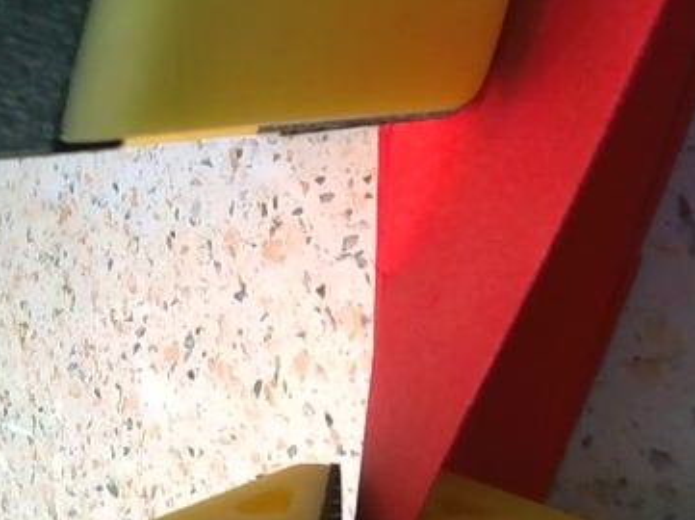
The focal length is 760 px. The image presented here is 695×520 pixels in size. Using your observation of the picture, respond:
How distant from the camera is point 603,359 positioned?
9.1 centimetres

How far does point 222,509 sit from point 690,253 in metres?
0.059

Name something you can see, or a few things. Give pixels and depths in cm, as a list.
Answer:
- paper [561, 137]: 7.0 cm

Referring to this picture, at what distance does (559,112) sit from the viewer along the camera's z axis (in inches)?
2.74

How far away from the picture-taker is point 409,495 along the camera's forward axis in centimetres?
7.8

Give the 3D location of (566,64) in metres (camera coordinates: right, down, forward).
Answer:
(0.020, -0.018, 0.068)

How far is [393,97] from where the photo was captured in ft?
0.210

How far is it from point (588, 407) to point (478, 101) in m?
0.041

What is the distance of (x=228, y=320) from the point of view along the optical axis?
140 millimetres

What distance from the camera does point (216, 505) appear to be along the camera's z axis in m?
0.079

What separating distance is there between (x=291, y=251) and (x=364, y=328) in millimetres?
21

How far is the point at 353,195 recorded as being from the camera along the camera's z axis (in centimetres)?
12.0

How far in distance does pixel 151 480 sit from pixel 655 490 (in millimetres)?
102

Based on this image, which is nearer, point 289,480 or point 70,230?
point 289,480

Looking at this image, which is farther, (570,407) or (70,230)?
(70,230)

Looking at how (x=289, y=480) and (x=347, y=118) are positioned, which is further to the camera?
(x=289, y=480)

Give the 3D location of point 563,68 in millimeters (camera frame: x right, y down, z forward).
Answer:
(20, -18, 68)

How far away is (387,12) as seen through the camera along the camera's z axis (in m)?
0.060
